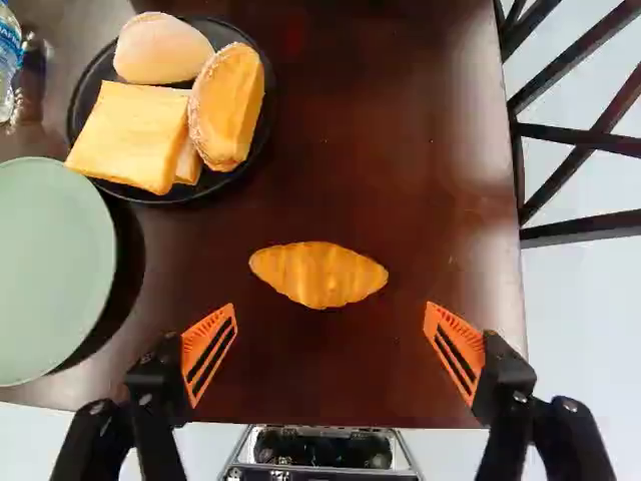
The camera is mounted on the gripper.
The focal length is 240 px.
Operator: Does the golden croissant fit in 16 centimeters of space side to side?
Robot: yes
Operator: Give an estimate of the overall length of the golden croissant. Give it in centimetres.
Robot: 11.9 centimeters
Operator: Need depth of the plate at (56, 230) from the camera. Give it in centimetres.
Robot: 26.4 centimeters
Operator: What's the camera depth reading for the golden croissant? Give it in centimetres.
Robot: 22.7 centimeters
